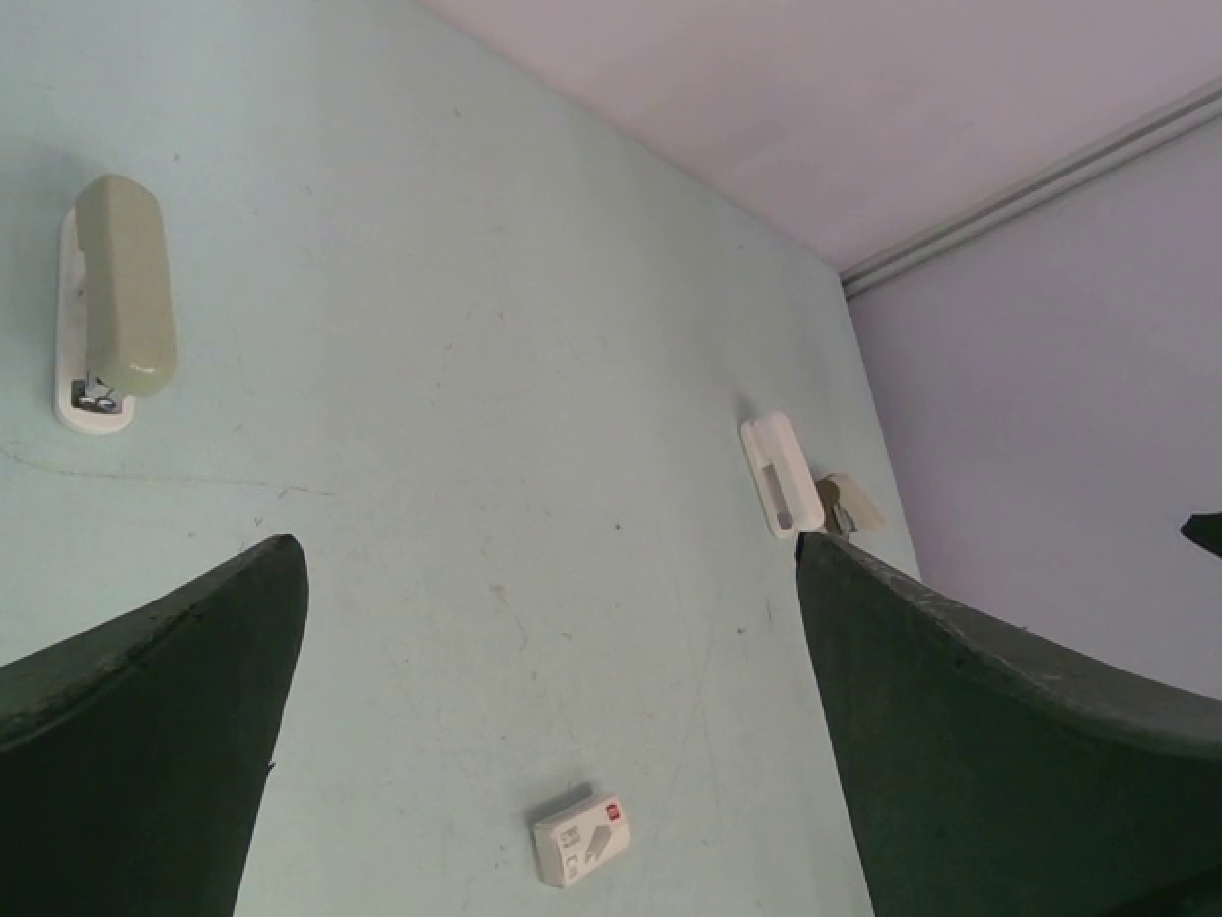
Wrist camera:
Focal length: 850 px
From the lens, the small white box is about 441mm away.
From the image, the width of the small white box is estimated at 34mm.
